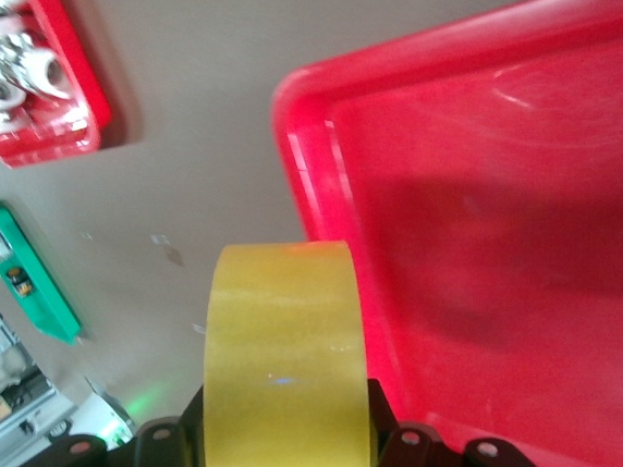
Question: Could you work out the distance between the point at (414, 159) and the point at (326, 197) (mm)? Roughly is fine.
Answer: ~62 millimetres

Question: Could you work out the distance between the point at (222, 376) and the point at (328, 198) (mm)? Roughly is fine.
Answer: ~167 millimetres

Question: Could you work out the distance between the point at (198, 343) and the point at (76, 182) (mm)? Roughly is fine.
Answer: ~263 millimetres

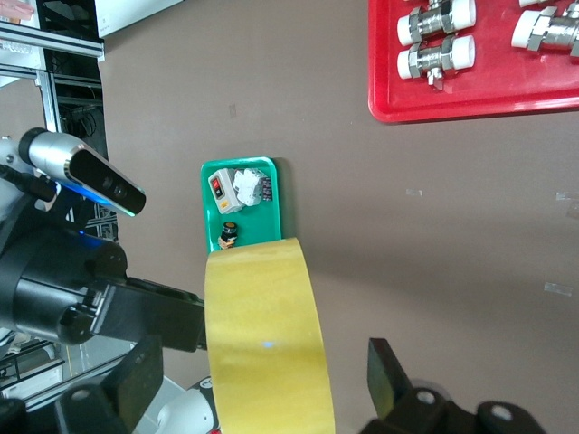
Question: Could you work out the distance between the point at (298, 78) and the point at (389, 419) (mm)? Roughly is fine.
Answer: ~699 millimetres

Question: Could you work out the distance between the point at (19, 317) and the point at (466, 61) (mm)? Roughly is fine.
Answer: ~561 millimetres

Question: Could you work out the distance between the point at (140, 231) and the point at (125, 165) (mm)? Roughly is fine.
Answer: ~238 millimetres

